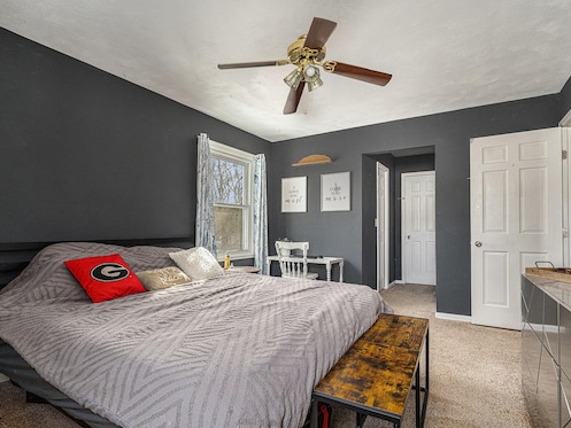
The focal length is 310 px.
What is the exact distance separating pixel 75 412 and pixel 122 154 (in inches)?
93.7

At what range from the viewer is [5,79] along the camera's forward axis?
2262 millimetres

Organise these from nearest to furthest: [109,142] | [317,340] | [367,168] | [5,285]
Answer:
[317,340] < [5,285] < [109,142] < [367,168]

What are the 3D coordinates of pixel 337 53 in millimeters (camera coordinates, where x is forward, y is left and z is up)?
(2622, -428, 1349)

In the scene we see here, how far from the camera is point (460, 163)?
4.03m

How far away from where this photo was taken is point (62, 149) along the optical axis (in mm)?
2586

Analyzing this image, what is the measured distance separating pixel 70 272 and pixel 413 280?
229 inches

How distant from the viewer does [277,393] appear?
108cm

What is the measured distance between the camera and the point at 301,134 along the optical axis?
5083mm

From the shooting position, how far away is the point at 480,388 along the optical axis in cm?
227

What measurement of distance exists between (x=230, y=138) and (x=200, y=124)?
600 millimetres

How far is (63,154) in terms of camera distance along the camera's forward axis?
259cm

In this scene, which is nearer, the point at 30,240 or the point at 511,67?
the point at 30,240

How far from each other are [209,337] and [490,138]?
3892mm

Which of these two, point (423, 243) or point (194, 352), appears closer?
point (194, 352)

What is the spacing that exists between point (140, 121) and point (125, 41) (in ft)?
3.07

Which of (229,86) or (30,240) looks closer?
(30,240)

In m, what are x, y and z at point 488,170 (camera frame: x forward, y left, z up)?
(3.73, -2.38, 0.51)

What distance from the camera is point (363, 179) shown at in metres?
4.74

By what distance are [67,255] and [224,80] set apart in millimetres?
2127

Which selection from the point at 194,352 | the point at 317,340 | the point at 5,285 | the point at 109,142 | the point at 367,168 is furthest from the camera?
the point at 367,168

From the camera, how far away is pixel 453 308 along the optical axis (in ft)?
13.1

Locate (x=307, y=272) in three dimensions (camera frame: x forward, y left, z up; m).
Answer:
(4.58, -0.31, -0.87)
